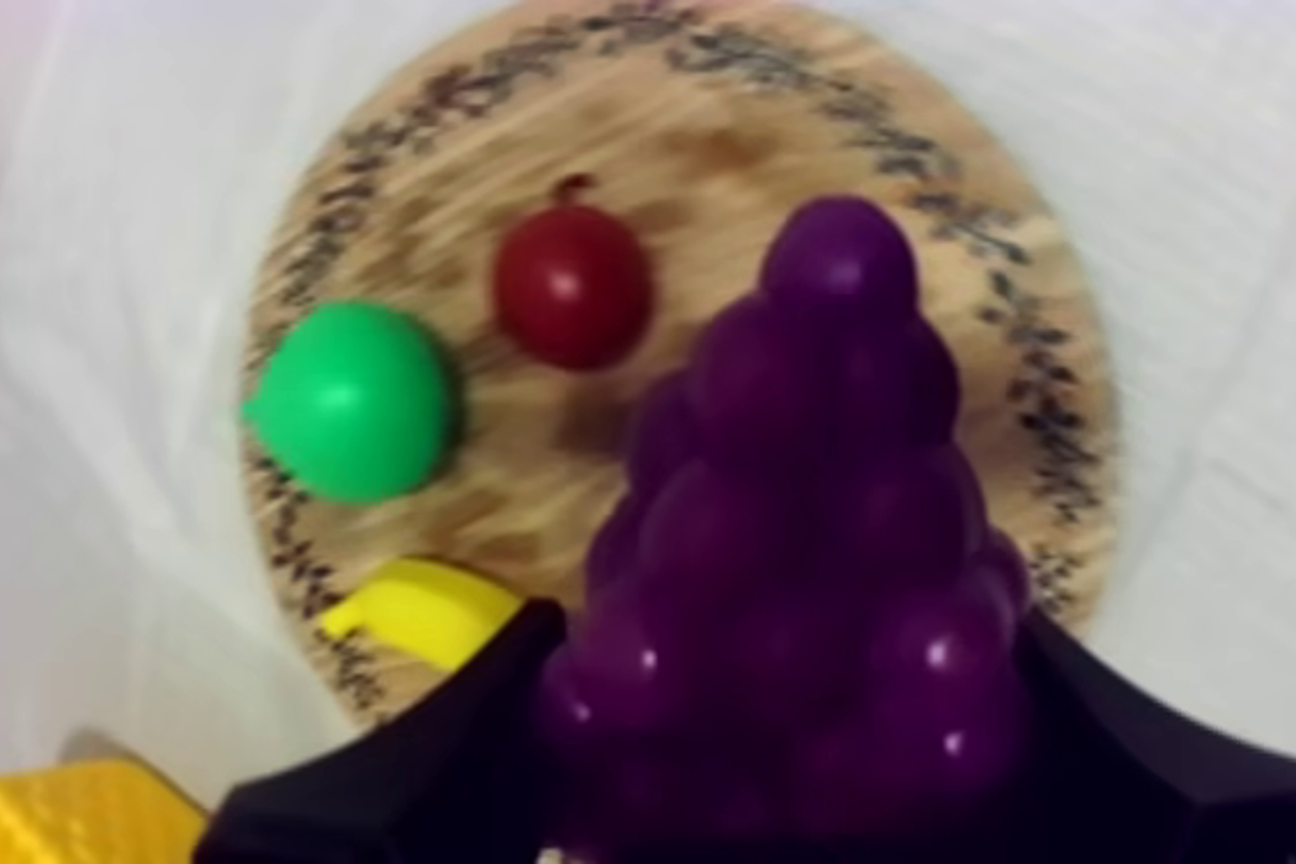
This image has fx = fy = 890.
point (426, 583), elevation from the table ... 2.7 centimeters
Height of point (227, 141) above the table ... 0.0 centimeters
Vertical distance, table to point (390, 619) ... 2.9 centimeters
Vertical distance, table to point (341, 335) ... 5.3 centimeters
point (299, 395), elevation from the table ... 6.2 centimeters
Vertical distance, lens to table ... 28.7 centimeters
